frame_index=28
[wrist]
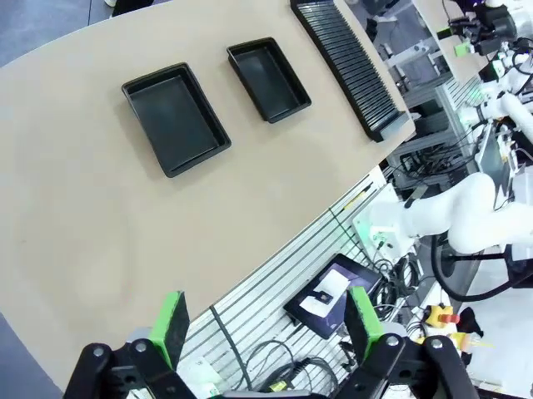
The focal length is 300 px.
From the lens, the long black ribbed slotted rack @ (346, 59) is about 0.759 m away.
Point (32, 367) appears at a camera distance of 0.901 m.
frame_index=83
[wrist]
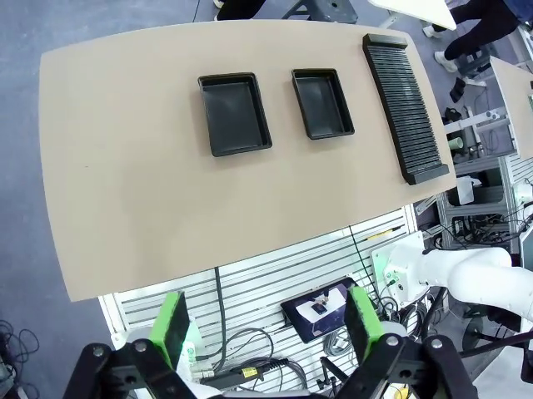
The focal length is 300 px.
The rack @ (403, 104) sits 0.824 m from the camera.
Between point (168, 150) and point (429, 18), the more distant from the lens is point (429, 18).
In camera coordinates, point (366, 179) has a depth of 0.782 m.
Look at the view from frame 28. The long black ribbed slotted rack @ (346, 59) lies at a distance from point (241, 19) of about 0.319 m.
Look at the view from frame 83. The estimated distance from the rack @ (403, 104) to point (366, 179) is 0.281 m.
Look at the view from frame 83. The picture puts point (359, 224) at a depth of 0.921 m.
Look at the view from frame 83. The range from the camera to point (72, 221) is 0.540 m.
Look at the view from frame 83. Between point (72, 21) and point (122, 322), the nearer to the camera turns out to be point (122, 322).
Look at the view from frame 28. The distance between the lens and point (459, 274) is 2.741 m.
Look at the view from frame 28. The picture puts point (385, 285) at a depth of 0.922 m.
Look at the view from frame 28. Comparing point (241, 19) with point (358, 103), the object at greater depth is point (358, 103).
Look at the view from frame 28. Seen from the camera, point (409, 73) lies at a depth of 2.626 m.
